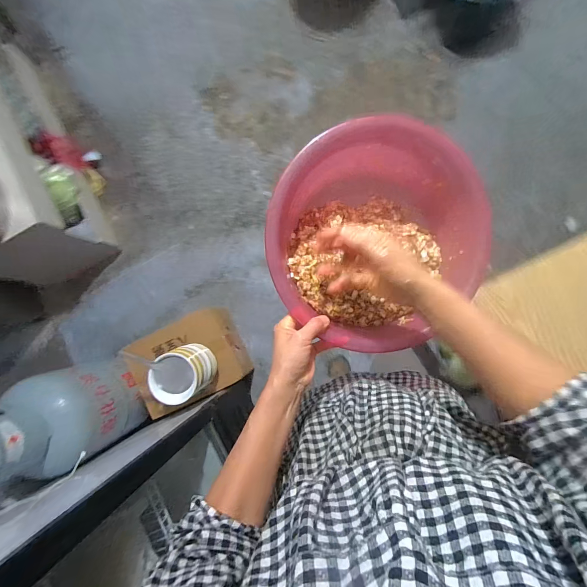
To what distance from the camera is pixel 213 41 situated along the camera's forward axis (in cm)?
141.2

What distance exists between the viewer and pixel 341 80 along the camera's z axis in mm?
1428

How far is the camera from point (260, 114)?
1453 mm

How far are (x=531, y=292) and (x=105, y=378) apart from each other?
126.4 cm

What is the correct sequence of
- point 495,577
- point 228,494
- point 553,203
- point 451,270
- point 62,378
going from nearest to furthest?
point 495,577
point 228,494
point 451,270
point 62,378
point 553,203

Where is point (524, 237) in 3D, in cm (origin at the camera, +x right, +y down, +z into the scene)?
(96.0, -22.7, 126.3)

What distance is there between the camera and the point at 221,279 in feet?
4.675

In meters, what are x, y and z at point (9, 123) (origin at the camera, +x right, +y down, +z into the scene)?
(-0.938, -0.555, 1.078)

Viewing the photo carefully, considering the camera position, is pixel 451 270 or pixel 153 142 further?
pixel 153 142

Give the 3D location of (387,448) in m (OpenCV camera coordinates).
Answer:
(0.109, 0.180, 0.342)

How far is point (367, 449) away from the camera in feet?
1.151

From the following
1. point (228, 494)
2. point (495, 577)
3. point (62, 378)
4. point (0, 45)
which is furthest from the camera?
point (0, 45)

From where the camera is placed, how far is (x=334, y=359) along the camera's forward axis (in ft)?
4.252

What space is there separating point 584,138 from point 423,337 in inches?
61.49

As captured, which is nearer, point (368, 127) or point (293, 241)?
point (368, 127)

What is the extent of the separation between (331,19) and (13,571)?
6.180 ft

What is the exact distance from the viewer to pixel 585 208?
1274 mm

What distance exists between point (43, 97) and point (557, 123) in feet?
7.367

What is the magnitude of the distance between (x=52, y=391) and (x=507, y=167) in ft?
5.972

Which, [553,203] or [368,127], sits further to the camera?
[553,203]

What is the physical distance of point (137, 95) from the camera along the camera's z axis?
4.933ft

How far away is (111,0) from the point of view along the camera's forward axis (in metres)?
1.476

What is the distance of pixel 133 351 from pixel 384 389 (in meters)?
1.056
